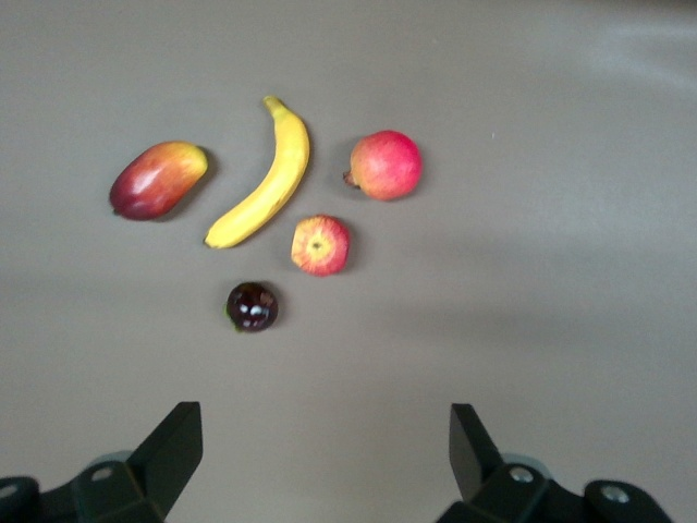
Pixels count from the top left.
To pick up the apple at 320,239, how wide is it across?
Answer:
Roughly 0.06 metres
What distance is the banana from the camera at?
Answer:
Roughly 0.48 metres
